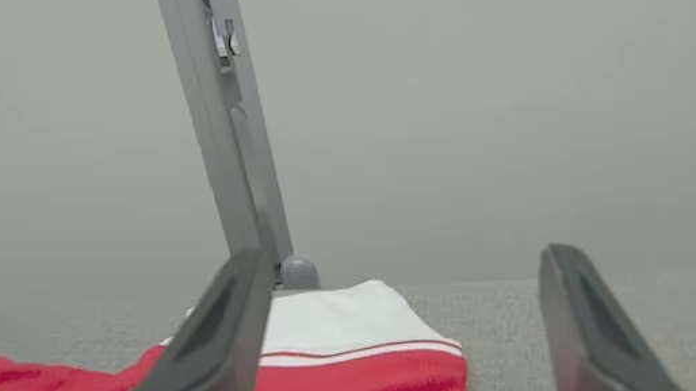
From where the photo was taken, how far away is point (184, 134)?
707 mm

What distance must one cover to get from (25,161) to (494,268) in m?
0.526

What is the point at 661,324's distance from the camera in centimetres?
34.4

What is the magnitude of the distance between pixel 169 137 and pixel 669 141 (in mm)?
500

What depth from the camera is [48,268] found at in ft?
2.674

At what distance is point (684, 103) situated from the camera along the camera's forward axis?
597mm

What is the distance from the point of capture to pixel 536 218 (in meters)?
0.676

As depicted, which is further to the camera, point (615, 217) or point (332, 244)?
point (332, 244)

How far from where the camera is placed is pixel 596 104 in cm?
61.5

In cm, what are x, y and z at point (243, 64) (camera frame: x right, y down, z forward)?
(-10.5, -13.0, 67.1)

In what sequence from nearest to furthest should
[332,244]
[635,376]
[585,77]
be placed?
1. [635,376]
2. [585,77]
3. [332,244]

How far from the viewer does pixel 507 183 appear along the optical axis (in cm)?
66.7

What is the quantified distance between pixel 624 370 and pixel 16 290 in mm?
878

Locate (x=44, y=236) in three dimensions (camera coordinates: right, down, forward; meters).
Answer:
(-0.352, 0.047, 0.794)

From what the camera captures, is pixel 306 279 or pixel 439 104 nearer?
pixel 439 104

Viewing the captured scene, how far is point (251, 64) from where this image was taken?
2.198 ft

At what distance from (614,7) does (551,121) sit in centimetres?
11.6

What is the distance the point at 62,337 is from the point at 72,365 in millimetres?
46

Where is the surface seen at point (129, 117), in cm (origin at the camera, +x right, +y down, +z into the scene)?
(-22.7, -8.1, 71.0)

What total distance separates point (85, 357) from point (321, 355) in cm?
15.1

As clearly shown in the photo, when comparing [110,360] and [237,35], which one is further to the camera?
[237,35]

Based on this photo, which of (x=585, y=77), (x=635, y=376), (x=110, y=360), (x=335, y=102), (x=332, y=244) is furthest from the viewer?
(x=332, y=244)

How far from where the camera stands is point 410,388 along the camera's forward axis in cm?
29.5
